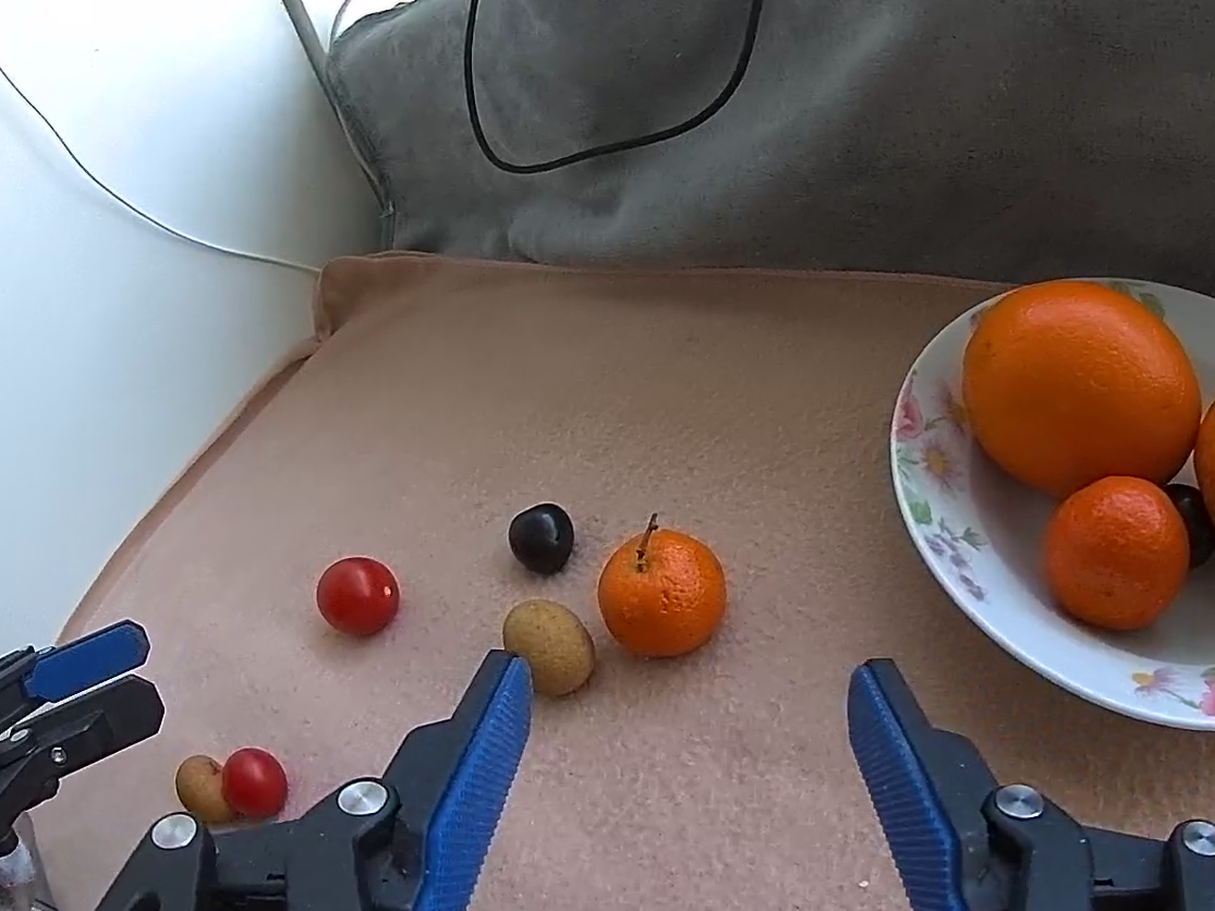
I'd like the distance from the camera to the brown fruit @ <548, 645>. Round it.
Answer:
approximately 19 centimetres
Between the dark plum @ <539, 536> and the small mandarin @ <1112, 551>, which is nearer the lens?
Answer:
the small mandarin
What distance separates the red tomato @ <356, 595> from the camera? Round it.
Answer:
approximately 23 centimetres
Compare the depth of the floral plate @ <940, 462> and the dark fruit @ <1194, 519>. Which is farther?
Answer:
the floral plate
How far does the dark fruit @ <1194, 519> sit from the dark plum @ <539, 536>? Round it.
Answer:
approximately 21 centimetres
